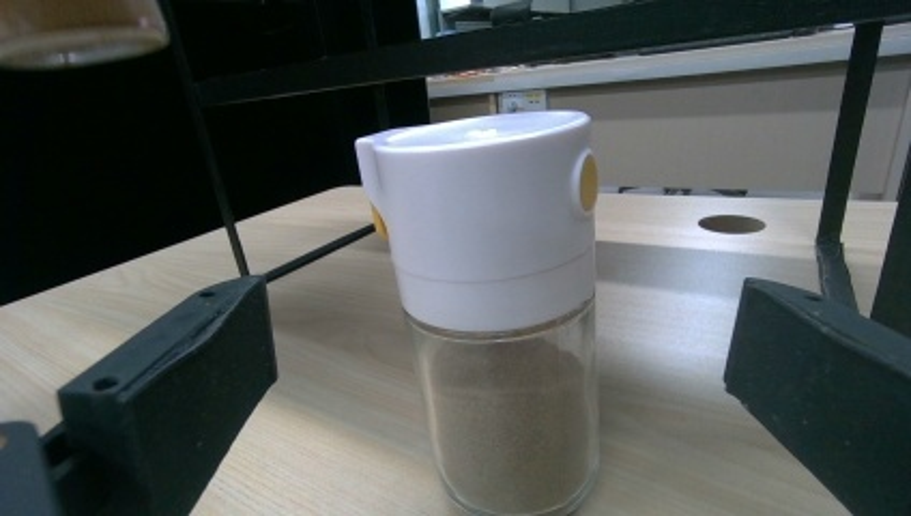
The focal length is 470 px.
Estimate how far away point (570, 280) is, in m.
0.126
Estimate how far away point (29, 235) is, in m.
1.007
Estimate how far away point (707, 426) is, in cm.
19.1
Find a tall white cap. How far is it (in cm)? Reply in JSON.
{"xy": [482, 183], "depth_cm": 11.0}
